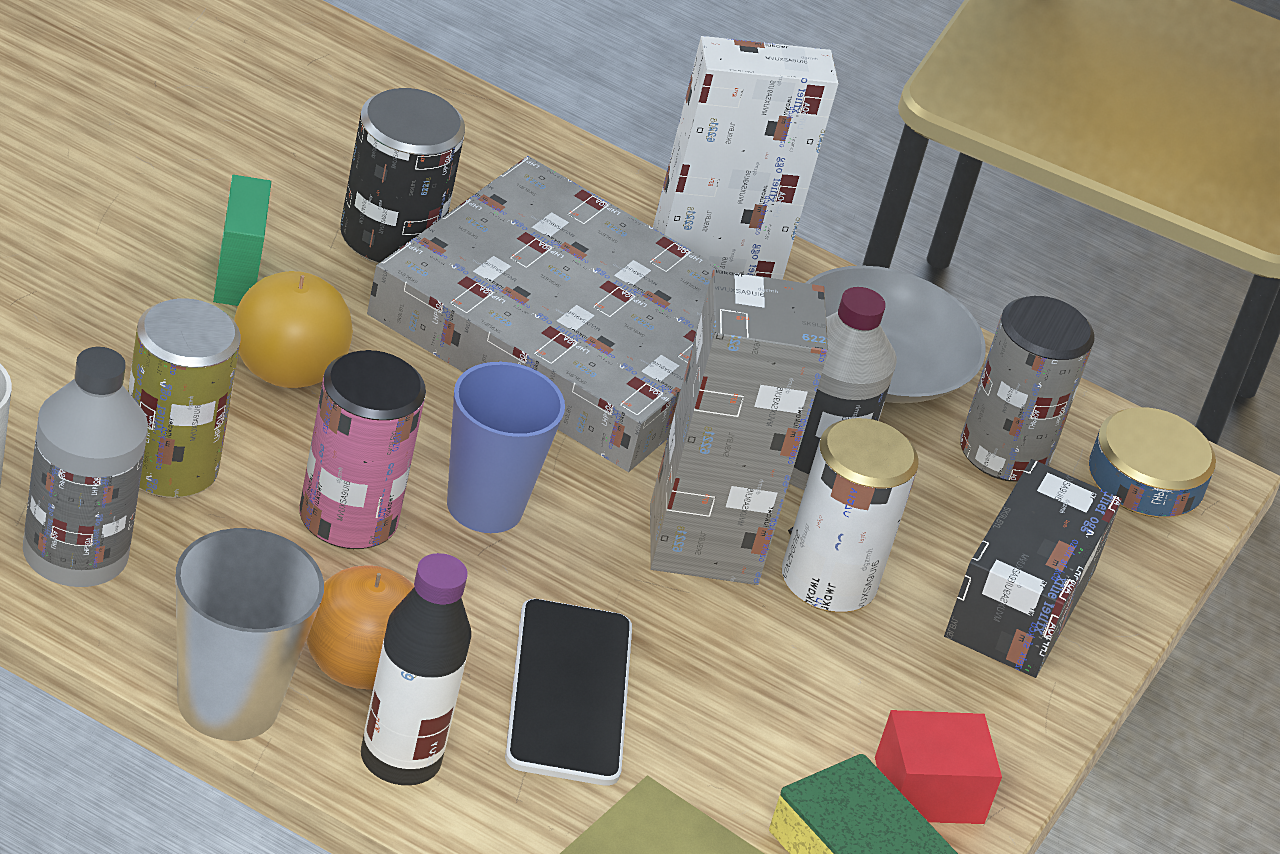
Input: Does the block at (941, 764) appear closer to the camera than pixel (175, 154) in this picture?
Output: Yes
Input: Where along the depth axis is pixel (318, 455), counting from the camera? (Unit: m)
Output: 2.41
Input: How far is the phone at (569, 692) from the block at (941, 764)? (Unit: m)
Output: 0.24
